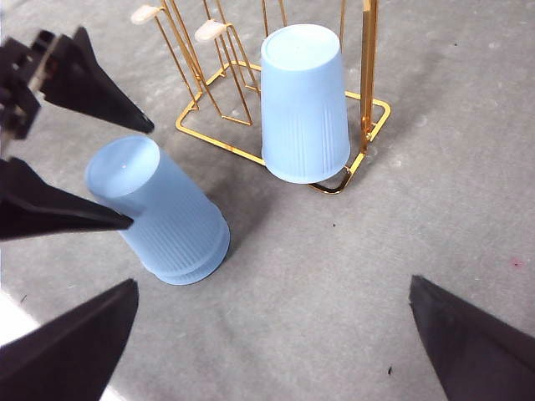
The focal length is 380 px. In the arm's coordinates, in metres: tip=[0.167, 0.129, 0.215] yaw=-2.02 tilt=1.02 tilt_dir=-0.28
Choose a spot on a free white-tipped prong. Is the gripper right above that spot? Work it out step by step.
Free white-tipped prong: pixel (208, 31)
Going straight down, the gripper lands at: (339, 392)
Offset right in the image: about -0.066 m
Offset up in the image: about 0.238 m
Image right, in the arm's axes = (cos(yaw), sin(yaw)) = (cos(-2.02), sin(-2.02)) = (-0.434, -0.901)
Image up, in the arm's axes = (-sin(yaw), cos(yaw)) = (0.901, -0.434)
Move = offset right * image right + offset up * image up = -0.066 * (-0.434, -0.901) + 0.238 * (0.901, -0.434) = (0.243, -0.044) m
Target = tip + move = (0.167, 0.129) + (0.243, -0.044) = (0.410, 0.085) m
Length of the move = sqrt(0.243^2 + (-0.044)^2) = 0.247 m
Lined up (within 0.02 m)? 0.247 >= 0.02, so no
